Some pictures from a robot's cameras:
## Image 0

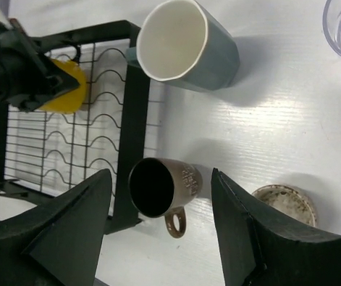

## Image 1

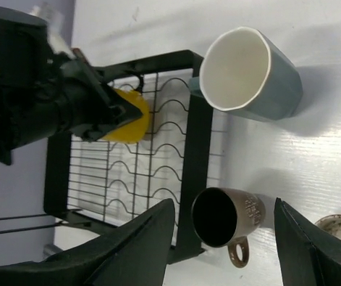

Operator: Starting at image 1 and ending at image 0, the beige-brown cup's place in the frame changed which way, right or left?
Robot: Left
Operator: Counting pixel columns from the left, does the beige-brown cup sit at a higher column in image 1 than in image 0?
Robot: Yes
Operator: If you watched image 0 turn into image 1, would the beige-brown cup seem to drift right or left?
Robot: Right
